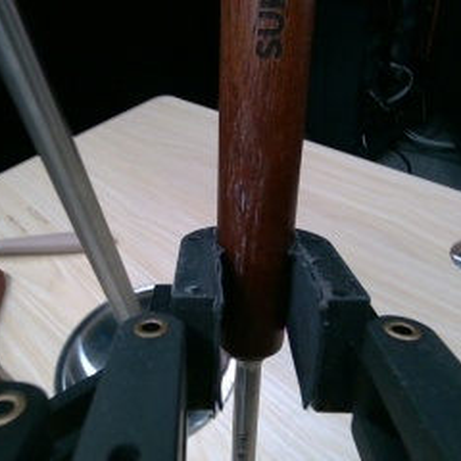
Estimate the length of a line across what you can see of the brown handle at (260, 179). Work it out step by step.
Physical size: about 1.6 cm
Opposite edges: (219, 178), (297, 180)
Size in the image = sqrt((297 - 219)^2 + (180 - 178)^2) = 78 px
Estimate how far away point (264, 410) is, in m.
0.290
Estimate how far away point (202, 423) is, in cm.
28.8
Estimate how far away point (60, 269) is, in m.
0.423
